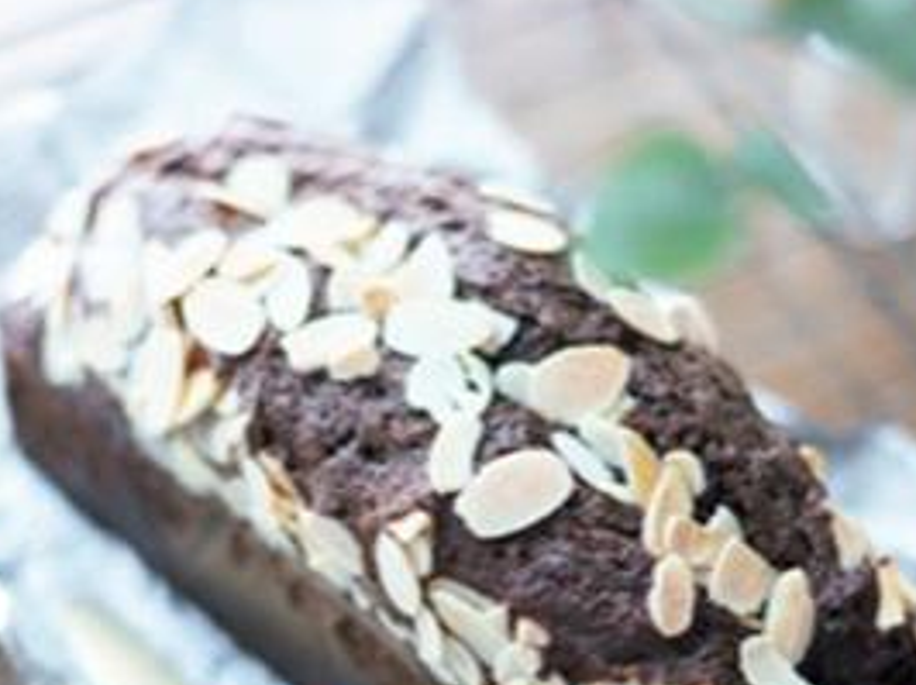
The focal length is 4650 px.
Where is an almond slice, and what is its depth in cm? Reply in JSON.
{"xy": [445, 325], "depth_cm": 75.1}
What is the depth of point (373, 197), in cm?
77.5
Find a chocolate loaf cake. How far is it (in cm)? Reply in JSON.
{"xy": [501, 542], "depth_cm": 73.7}
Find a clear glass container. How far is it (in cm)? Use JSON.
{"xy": [869, 118], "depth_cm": 91.1}
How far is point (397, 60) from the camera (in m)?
0.886
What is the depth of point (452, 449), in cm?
73.9
